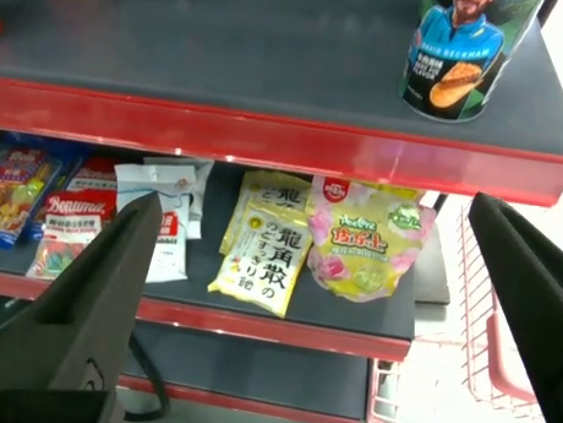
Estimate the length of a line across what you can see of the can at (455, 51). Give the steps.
True span ~ 5.9 cm
Edges: (413, 41), (505, 63)
Span in pixels = sqrt((505 - 413)**2 + (63 - 41)**2) = 95 px
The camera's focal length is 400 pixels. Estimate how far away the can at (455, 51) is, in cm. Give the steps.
Depth = focal length * true span / span in pixels = 400 * 5.9 / 95 = 24.8 cm
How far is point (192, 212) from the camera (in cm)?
71.0
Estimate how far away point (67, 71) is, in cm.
30.7
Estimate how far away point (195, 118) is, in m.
0.297
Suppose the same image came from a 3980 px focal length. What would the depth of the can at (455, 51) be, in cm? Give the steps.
Depth = focal length * true span / span in pixels = 3980 * 5.9 / 95 = 247.2 cm
